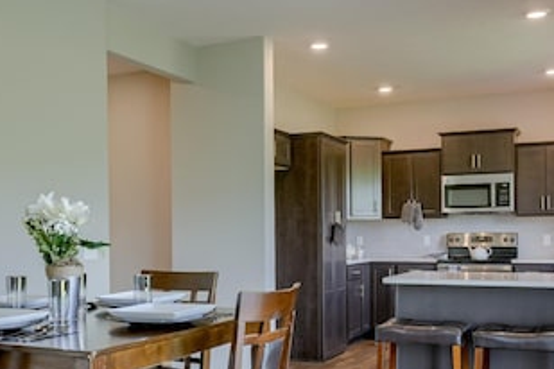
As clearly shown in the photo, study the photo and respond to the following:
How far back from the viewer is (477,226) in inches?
278

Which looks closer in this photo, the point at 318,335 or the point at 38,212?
the point at 38,212

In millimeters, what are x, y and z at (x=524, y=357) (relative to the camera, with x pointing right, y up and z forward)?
(1552, -1083, 3756)

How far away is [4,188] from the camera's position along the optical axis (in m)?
3.45

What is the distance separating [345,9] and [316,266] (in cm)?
238

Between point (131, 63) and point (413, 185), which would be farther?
point (413, 185)

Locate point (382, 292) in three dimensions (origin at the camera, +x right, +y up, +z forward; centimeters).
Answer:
(122, -125, 704)

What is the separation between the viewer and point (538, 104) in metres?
6.88

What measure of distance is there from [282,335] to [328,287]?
13.1ft

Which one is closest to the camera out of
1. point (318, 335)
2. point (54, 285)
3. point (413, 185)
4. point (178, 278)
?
point (54, 285)

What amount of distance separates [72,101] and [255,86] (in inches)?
61.1

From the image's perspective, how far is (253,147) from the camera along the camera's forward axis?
4.98 meters

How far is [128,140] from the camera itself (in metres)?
6.15

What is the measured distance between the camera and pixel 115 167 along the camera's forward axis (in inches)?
243

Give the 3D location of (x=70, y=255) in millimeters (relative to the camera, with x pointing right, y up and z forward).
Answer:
(-702, -246, 2147)

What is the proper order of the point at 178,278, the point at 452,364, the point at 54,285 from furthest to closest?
the point at 452,364
the point at 178,278
the point at 54,285

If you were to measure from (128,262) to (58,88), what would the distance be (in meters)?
2.51

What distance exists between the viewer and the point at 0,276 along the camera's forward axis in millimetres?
3390

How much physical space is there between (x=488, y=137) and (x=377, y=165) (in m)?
1.21

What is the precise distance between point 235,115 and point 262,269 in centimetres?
126

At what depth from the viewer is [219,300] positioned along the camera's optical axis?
16.3 feet

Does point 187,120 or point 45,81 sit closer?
point 45,81

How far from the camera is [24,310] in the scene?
214cm
